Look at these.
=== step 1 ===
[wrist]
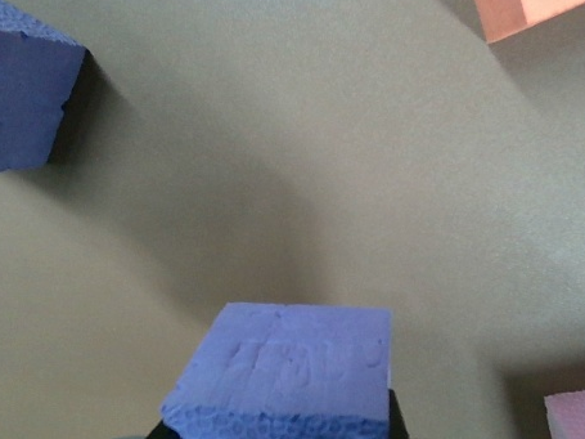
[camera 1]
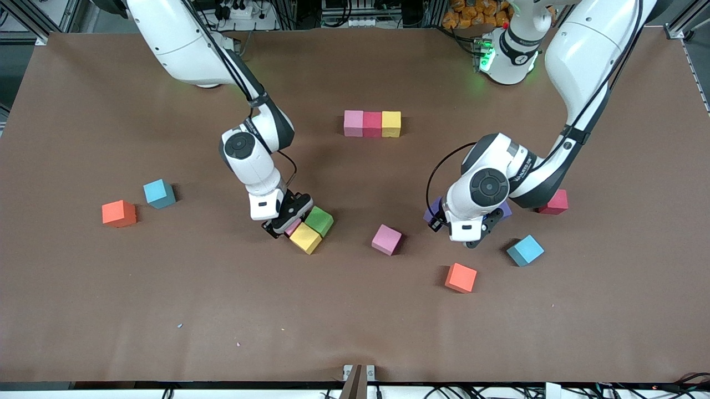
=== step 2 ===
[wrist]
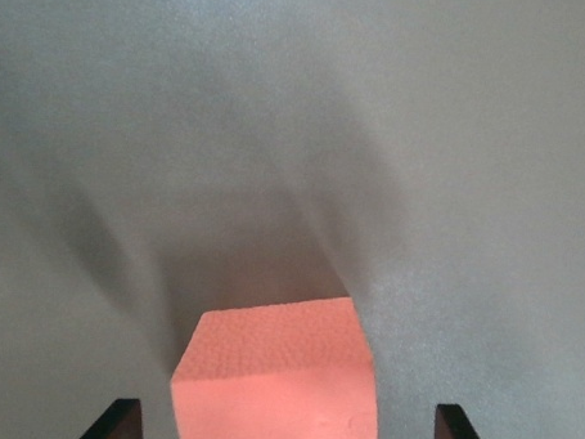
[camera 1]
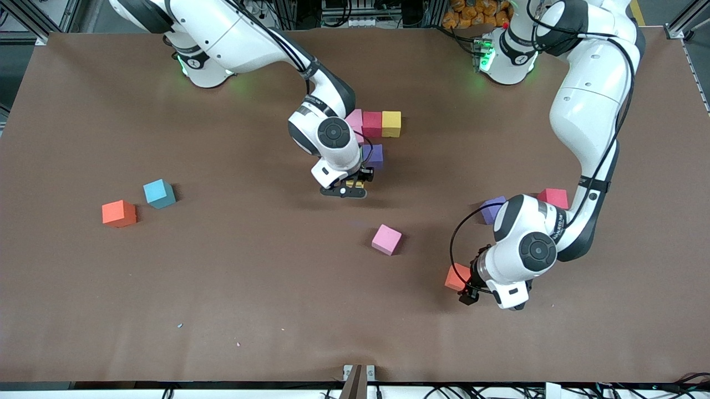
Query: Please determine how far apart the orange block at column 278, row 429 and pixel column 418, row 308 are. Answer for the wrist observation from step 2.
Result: ~82 millimetres.
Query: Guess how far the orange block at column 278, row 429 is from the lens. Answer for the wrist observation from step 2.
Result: ~145 millimetres.
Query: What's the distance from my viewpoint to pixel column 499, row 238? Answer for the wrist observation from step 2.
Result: ~194 millimetres.
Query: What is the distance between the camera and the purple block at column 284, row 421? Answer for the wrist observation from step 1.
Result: ~122 millimetres.
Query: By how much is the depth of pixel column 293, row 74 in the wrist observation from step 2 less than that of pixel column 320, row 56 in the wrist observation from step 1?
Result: 28 millimetres.
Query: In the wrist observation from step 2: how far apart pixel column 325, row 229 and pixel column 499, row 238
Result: ~70 millimetres.
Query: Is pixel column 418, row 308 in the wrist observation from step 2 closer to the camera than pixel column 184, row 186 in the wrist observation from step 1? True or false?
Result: True.
